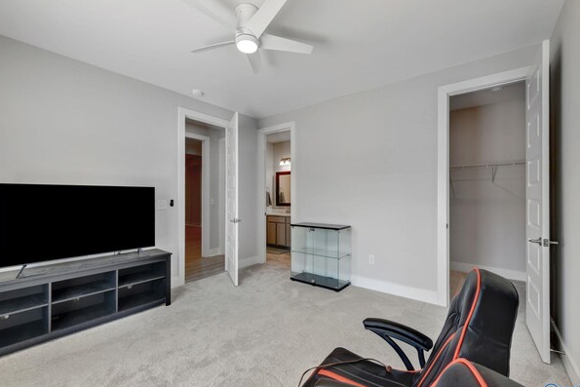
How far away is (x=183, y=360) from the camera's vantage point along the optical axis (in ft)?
6.69

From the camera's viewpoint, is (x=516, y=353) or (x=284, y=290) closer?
(x=516, y=353)

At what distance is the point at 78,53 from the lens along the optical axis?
8.81ft

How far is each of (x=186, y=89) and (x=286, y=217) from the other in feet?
10.6

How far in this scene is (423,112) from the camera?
3.15m

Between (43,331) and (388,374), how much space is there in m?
2.79

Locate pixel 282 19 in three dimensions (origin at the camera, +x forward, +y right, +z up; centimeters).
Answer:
(217, -6, 139)

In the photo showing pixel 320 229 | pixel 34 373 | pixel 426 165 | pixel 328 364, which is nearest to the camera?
pixel 328 364

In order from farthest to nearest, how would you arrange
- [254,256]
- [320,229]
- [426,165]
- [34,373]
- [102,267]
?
1. [254,256]
2. [320,229]
3. [426,165]
4. [102,267]
5. [34,373]

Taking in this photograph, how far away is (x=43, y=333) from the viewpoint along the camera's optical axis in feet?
7.46

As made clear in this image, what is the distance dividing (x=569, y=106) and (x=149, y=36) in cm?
331

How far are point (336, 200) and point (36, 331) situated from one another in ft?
11.4

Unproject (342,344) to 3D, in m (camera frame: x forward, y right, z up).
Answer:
(2.24, 0.44, -1.27)

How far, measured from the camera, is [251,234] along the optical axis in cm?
480

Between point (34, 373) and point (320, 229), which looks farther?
point (320, 229)

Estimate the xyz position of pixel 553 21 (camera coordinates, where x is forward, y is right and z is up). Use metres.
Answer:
(2.19, 2.13, 1.39)

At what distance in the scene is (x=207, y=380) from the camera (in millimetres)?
1816

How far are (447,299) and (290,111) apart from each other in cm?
343

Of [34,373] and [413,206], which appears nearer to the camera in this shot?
[34,373]

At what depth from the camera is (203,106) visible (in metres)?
4.00

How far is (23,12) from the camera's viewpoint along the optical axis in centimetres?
210

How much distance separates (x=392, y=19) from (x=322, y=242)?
282 centimetres

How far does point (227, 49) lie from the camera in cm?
261
